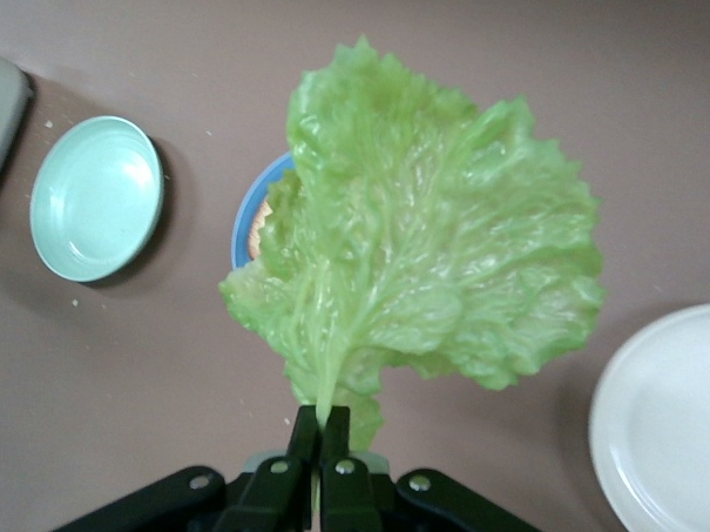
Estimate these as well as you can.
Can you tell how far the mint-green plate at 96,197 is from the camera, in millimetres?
The mint-green plate at 96,197 has a depth from the camera of 544 mm.

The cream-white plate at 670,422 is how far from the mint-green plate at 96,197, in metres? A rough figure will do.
The direct distance between the mint-green plate at 96,197 and the cream-white plate at 670,422 works out to 0.62 m.

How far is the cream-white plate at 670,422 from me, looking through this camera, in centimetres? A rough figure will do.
From the lens, the cream-white plate at 670,422 is about 33 cm away.

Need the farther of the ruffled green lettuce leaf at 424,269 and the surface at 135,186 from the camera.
Depth comparison of the ruffled green lettuce leaf at 424,269 and the surface at 135,186: the farther is the surface at 135,186.

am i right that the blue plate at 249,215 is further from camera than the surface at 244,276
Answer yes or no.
Yes

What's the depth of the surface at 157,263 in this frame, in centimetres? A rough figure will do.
Measured from the camera, the surface at 157,263 is 51 cm away.

